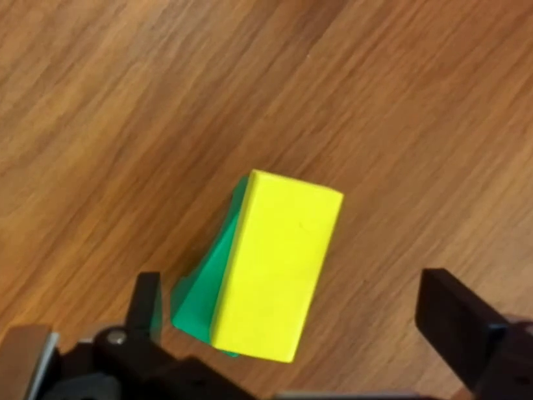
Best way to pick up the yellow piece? Grip it across its two long sides and lift straight up so the piece beneath doesn't shift.
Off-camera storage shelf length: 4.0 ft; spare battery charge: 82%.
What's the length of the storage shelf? 4.0 ft
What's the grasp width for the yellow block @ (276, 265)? 3.1 centimeters
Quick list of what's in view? A yellow block, a green piece partly under it, a wood-grain surface and dark gripper fingers.
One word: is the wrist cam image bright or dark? Bright
